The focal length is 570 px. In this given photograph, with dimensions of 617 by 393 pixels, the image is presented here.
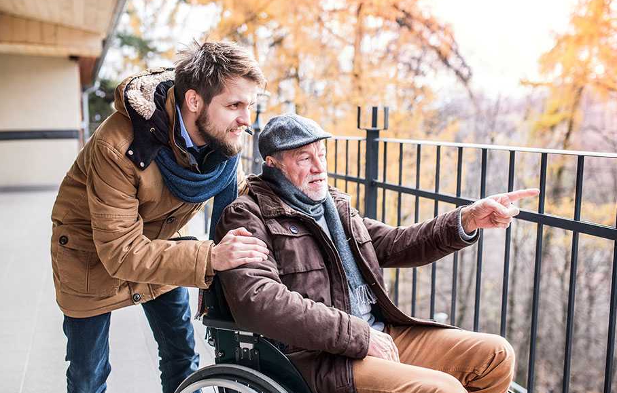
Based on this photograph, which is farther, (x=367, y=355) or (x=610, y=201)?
(x=610, y=201)

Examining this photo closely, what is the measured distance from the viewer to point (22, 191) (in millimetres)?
8810

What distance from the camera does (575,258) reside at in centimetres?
170

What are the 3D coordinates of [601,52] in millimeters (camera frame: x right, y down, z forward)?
(3761, -1848, 7365)

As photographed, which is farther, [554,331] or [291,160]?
[554,331]

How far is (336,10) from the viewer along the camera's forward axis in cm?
1032

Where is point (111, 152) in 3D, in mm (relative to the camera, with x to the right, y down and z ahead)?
(-469, -105, 1361)

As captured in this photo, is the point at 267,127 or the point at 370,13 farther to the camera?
the point at 370,13

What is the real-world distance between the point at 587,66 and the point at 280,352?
7572mm

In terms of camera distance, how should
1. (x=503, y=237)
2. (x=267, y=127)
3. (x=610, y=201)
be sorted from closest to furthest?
(x=267, y=127) < (x=610, y=201) < (x=503, y=237)

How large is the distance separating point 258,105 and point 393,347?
2562mm

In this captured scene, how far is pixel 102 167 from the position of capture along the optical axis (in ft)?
4.48

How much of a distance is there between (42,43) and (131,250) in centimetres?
741

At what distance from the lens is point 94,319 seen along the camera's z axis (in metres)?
1.57

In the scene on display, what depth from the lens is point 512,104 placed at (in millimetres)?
9339

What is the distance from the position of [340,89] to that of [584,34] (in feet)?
13.7

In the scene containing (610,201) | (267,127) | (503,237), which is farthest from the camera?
(503,237)

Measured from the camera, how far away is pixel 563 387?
5.97 feet

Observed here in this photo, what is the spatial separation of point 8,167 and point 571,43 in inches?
332

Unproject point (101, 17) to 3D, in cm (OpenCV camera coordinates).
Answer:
(-257, -222, 710)

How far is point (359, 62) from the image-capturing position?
1027 cm

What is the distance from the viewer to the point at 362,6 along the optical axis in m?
10.2

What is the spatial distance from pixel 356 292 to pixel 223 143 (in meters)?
0.55
